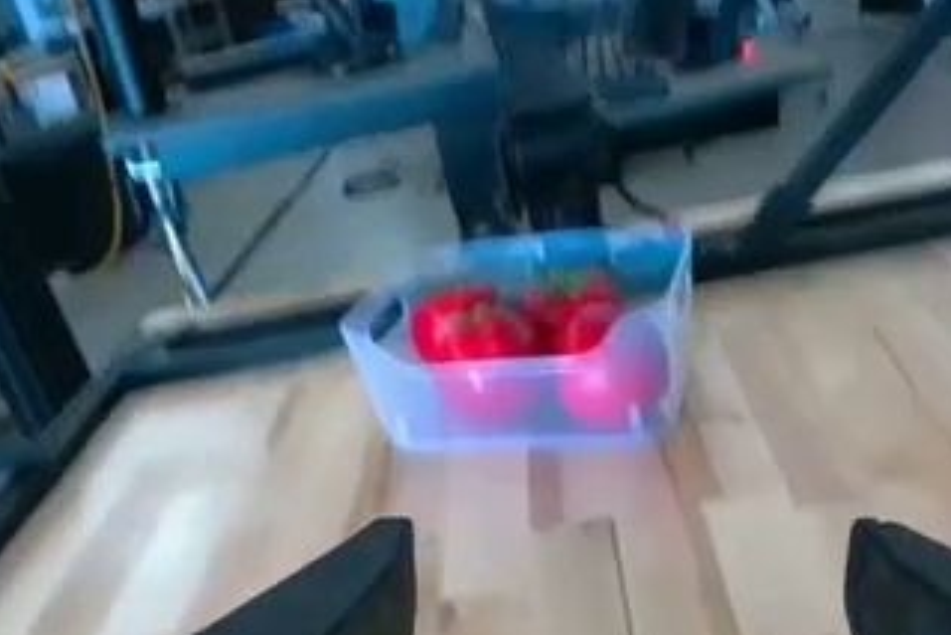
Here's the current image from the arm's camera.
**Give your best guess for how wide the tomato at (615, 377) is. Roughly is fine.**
6 centimetres

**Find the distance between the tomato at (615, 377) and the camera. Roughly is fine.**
53 centimetres

